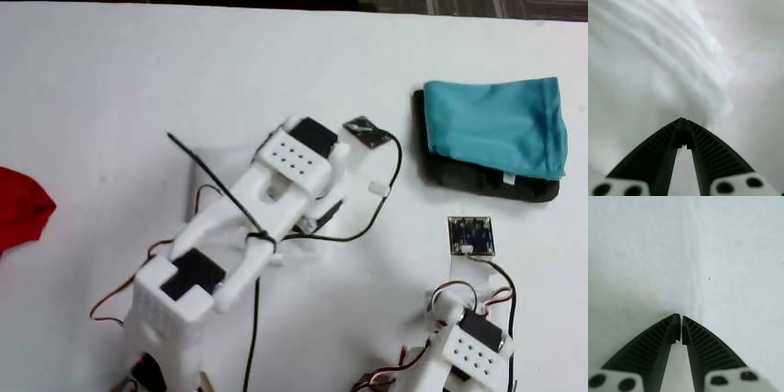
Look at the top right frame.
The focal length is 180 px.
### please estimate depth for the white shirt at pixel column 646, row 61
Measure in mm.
150 mm

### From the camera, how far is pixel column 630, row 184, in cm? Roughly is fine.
7 cm

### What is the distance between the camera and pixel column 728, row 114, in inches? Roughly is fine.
7 in

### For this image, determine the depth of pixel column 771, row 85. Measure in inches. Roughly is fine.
6 in

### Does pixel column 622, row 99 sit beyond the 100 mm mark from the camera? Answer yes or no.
yes

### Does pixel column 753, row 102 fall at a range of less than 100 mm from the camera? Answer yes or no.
no

